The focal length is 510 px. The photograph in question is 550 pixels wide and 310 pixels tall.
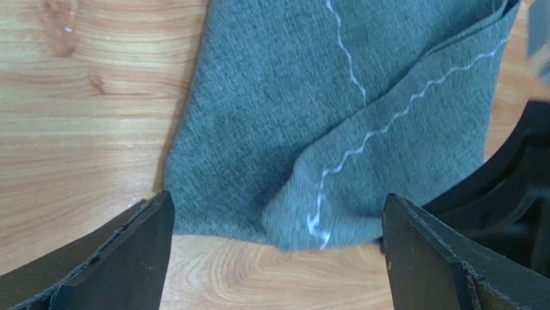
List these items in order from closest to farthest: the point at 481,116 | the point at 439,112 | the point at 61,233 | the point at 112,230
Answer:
the point at 112,230
the point at 61,233
the point at 439,112
the point at 481,116

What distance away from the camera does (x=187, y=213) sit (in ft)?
0.811

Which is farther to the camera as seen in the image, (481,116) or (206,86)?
(481,116)

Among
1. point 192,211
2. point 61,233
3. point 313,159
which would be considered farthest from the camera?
point 313,159

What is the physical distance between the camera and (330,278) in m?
0.301

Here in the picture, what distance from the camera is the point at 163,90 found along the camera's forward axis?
24.2 cm

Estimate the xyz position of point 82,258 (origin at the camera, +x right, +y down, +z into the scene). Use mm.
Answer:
(-36, 19, 96)

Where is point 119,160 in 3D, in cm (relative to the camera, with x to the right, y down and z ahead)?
(-7.0, 0.3, 23.0)

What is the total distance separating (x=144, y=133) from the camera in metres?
0.237

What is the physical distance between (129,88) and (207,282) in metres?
0.102

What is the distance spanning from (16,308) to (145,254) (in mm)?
52

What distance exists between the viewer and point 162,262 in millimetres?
138

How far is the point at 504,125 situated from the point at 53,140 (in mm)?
335

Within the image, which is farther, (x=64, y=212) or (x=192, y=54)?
(x=192, y=54)

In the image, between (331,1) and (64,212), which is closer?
(64,212)

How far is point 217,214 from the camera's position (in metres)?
0.255

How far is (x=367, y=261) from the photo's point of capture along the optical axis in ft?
1.043

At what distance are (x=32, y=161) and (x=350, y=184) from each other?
0.549 ft

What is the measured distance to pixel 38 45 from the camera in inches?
8.32

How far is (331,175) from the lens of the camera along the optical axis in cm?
28.6

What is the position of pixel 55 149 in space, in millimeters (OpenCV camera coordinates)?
(-93, -2, 215)

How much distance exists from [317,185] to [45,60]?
14.6cm

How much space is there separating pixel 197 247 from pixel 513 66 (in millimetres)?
306
